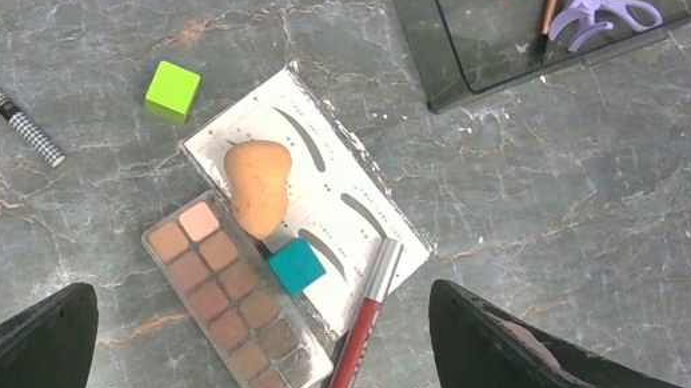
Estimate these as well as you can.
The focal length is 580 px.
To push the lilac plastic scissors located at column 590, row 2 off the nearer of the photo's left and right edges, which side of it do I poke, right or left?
left

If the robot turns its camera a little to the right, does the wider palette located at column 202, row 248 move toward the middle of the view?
no

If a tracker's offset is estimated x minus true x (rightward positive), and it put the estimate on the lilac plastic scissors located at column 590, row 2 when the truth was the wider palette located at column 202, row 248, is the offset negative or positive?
positive

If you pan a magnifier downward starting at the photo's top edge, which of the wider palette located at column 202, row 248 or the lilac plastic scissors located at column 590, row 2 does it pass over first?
the lilac plastic scissors

